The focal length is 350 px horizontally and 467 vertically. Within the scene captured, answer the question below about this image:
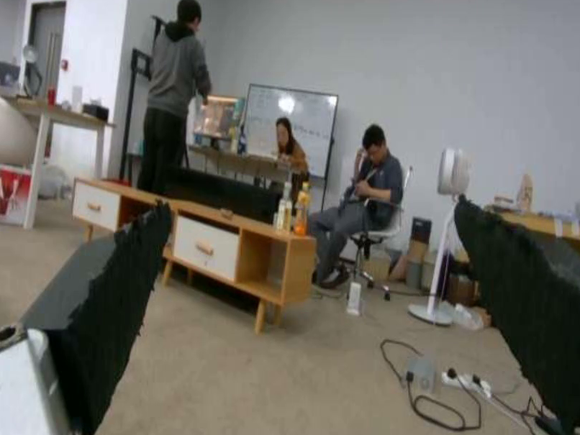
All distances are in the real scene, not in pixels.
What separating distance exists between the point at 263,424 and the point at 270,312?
3.151 ft

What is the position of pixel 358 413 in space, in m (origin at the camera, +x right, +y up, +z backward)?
(0.248, -0.531, -1.262)

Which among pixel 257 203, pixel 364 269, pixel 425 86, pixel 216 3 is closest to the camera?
pixel 257 203

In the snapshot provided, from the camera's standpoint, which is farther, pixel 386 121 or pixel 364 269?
pixel 386 121

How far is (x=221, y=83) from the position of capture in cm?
569.0

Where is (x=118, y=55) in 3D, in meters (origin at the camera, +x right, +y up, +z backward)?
(-1.992, 1.414, -4.005)

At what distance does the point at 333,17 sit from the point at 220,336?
4178 millimetres

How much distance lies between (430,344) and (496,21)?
3.168 meters

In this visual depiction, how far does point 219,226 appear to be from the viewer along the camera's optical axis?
1.891 meters

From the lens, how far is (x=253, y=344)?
160.8 centimetres

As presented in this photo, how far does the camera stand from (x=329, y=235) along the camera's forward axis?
2.879 m

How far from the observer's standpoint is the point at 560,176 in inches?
139.77

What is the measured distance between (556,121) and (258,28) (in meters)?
3.991

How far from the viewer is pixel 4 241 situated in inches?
86.42

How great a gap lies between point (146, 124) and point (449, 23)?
11.495 feet

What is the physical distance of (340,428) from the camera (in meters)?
1.157

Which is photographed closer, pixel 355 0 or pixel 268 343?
pixel 268 343

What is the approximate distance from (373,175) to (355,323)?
1.162 metres

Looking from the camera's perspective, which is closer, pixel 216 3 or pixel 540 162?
pixel 540 162

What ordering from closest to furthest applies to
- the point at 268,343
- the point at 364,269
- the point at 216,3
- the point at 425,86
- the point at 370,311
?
1. the point at 268,343
2. the point at 370,311
3. the point at 364,269
4. the point at 425,86
5. the point at 216,3

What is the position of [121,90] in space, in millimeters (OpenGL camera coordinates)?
(-1980, 1126, -4054)

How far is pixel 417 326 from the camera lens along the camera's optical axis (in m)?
2.462

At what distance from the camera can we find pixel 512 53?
3.796 meters
